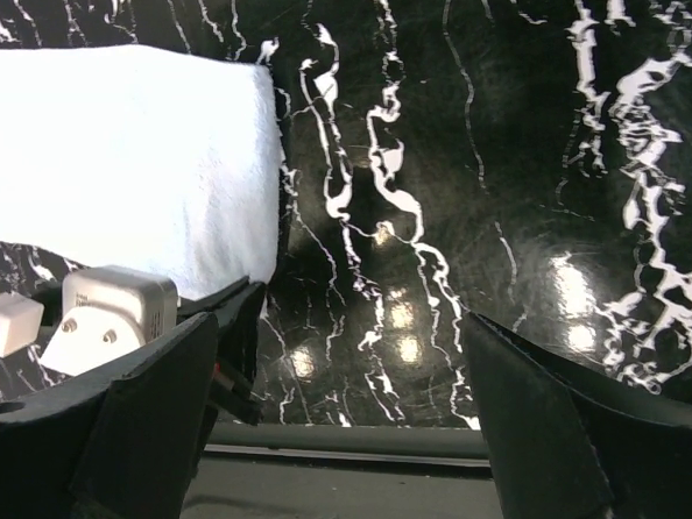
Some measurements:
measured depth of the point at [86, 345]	183 mm.
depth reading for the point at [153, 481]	100 mm.
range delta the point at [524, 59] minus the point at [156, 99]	-86 mm.
